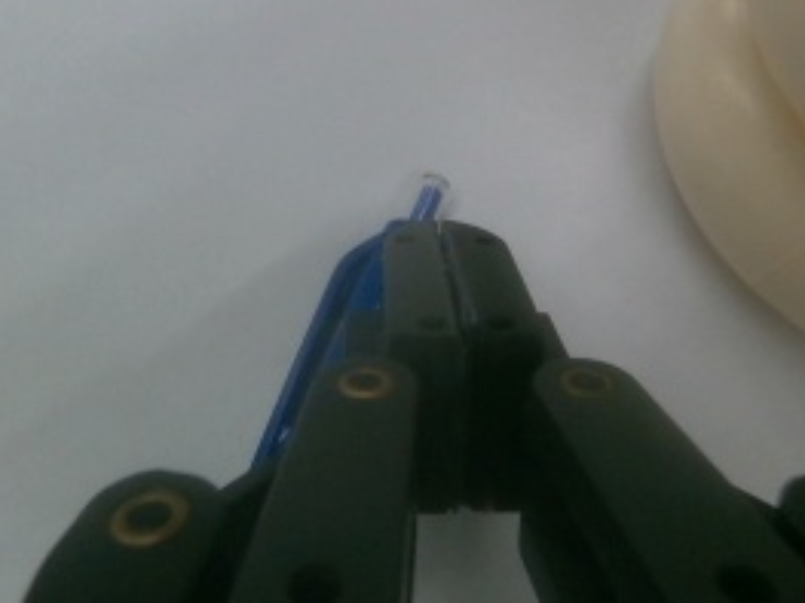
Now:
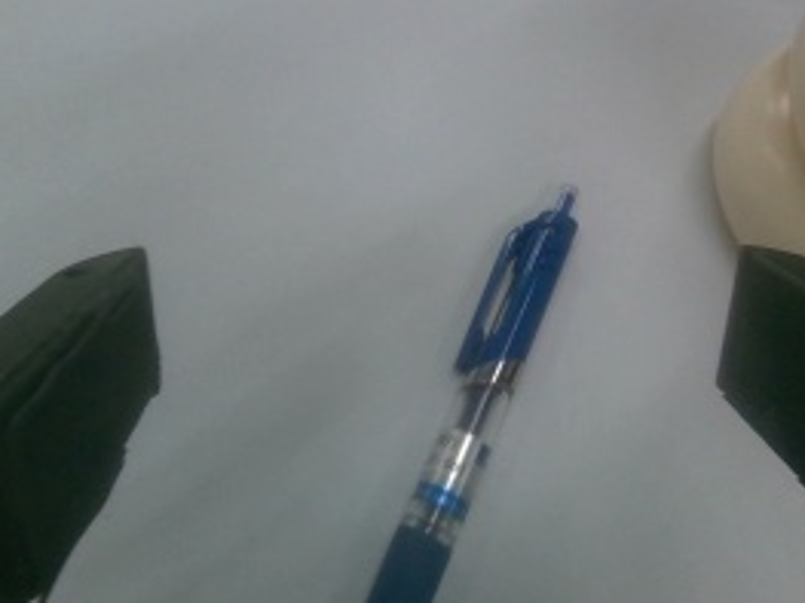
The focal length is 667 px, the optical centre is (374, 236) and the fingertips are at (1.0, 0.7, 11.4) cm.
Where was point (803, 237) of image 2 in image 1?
[791, 217]
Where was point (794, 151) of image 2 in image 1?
[762, 76]
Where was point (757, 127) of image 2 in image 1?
[711, 43]
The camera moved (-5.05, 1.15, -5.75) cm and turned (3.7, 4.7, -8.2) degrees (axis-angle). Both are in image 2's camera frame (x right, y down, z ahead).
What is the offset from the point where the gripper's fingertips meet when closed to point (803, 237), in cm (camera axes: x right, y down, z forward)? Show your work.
In image 1: (791, 217)
Lens distortion: small
Without the rotation = (791, 217) rotated by (-3.7, -4.7, 8.2) degrees = (715, 313)
Shift in x = 715 - 803 = -88 px
Pixels from centre = 715 - 374 = 341 px
Depth = (focal length × move right - pixels from centre × move ahead) / shift = (667 × (-5.05) - 341 × (-5.75)) / (-88) = (-3368.35 - (-1960.75)) / (-88) = -1407.6 / (-88) = 16.0 cm
Right of the camera = (x - centre x) × depth / focal length = (803 - 374) × 16.0 / 667 = 10.3 cm
Down from the camera = (y - centre y) × depth / focal length = (237 - 236) × 16.0 / 667 = 0.0 cm
Offset = (right, down, depth) - fingertips = (10.3, 0.0, 16.0) - (1.0, 0.7, 11.4) = (9.3, -0.7, 4.6) cm
Between the fingers? no
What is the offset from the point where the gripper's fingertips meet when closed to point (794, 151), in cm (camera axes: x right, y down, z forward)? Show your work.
In image 1: (762, 76)
Lens distortion: small
Without the rotation = (762, 76) rotated by (-3.7, -4.7, 8.2) degrees = (703, 177)
Shift in x = 703 - 794 = -91 px
Pixels from centre = 703 - 374 = 329 px
Depth = (focal length × move right - pixels from centre × move ahead) / shift = (667 × (-5.05) - 329 × (-5.75)) / (-91) = (-3368.35 - (-1891.75)) / (-91) = -1476.6 / (-91) = 16.2 cm
Right of the camera = (x - centre x) × depth / focal length = (794 - 374) × 16.2 / 667 = 10.2 cm
Down from the camera = (y - centre y) × depth / focal length = (151 - 236) × 16.2 / 667 = -2.1 cm
Offset = (right, down, depth) - fingertips = (10.2, -2.1, 16.2) - (1.0, 0.7, 11.4) = (9.2, -2.8, 4.8) cm
Between the fingers? no
